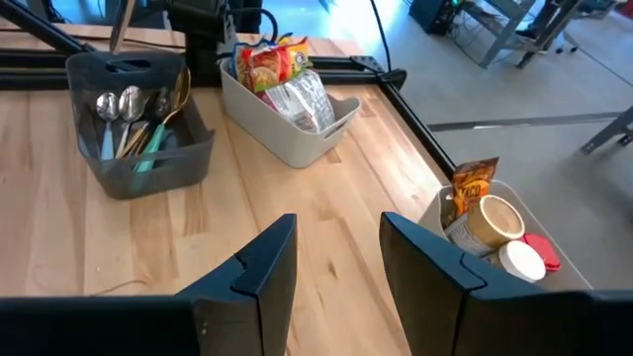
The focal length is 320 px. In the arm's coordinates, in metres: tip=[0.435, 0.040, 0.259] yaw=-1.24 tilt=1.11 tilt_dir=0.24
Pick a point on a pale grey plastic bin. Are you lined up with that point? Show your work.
Pale grey plastic bin: at (287, 138)
Spot straight below the gripper: below the image
Offset right in the image ≈ -0.011 m
Offset up in the image ≈ 0.283 m
Image right, in the arm's axes = (cos(yaw), sin(yaw)) = (cos(-1.24), sin(-1.24)) = (0.325, -0.946)
Image up, in the arm's axes = (-sin(yaw), cos(yaw)) = (0.946, 0.325)
Move = offset right × image right + offset up × image up = -0.011 × (0.325, -0.946) + 0.283 × (0.946, 0.325) = (0.264, 0.102) m
Goal = tip + move = (0.435, 0.040) + (0.264, 0.102) = (0.699, 0.142) m
Distance to move = √(0.264² + 0.102²) = 0.283 m
Lined up (within 0.02 m)? 0.283 ≥ 0.02, so no
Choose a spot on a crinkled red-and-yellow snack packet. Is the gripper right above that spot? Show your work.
Crinkled red-and-yellow snack packet: at (269, 62)
Spot straight below the gripper: below the image
Offset right in the image ≈ -0.050 m
Offset up in the image ≈ 0.375 m
Image right, in the arm's axes = (cos(yaw), sin(yaw)) = (cos(-1.24), sin(-1.24)) = (0.325, -0.946)
Image up, in the arm's axes = (-sin(yaw), cos(yaw)) = (0.946, 0.325)
Move = offset right × image right + offset up × image up = -0.050 × (0.325, -0.946) + 0.375 × (0.946, 0.325) = (0.339, 0.169) m
Goal = tip + move = (0.435, 0.040) + (0.339, 0.169) = (0.774, 0.209) m
Distance to move = √(0.339² + 0.169²) = 0.379 m
Lined up (within 0.02 m)? 0.379 ≥ 0.02, so no
